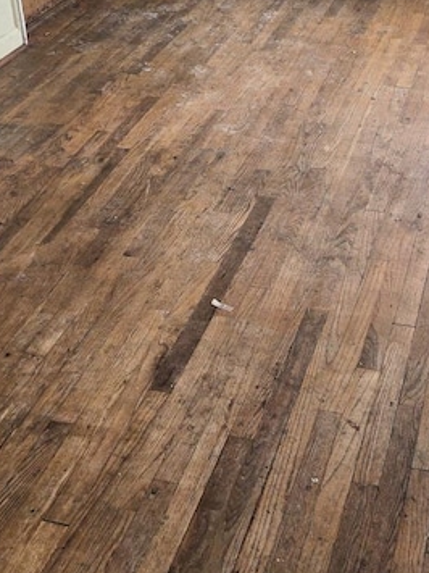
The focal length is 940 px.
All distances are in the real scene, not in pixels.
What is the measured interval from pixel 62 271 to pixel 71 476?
2.76ft

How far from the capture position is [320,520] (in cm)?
202

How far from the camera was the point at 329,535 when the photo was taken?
6.52 ft

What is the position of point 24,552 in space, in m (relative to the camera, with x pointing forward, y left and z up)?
(1.98, 0.39, -0.55)

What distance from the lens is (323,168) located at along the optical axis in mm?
3310

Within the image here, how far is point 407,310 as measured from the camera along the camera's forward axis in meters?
2.61

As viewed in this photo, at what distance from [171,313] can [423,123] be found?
4.87 feet

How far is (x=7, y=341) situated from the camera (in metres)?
2.57

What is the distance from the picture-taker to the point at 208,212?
310 centimetres

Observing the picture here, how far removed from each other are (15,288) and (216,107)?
4.44 feet

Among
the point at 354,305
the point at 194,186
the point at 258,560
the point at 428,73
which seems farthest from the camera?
the point at 428,73

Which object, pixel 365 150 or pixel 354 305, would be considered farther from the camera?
pixel 365 150

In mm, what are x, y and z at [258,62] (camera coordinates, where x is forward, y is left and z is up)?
(4117, -198, 999)

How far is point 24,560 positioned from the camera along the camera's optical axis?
1.97 metres

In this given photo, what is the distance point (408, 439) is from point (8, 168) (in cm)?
186

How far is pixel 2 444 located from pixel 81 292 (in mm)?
619

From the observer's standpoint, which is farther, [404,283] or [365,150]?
[365,150]

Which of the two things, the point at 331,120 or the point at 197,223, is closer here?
the point at 197,223

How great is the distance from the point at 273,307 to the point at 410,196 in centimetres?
77

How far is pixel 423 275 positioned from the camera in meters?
2.75

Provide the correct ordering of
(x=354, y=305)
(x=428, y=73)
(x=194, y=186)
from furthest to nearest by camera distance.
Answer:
(x=428, y=73)
(x=194, y=186)
(x=354, y=305)

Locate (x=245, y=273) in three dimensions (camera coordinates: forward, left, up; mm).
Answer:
(2799, -95, 40)

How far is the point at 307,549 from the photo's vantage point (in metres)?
1.96
